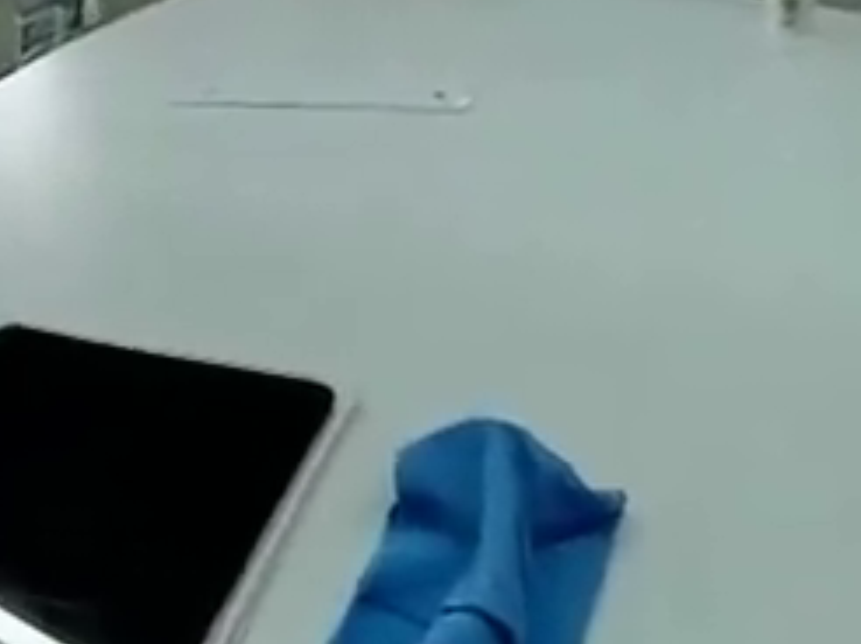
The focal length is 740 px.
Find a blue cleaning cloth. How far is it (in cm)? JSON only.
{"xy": [470, 603], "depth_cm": 19.6}
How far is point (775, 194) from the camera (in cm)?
44.6
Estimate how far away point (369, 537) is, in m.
0.256
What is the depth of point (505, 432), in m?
0.252
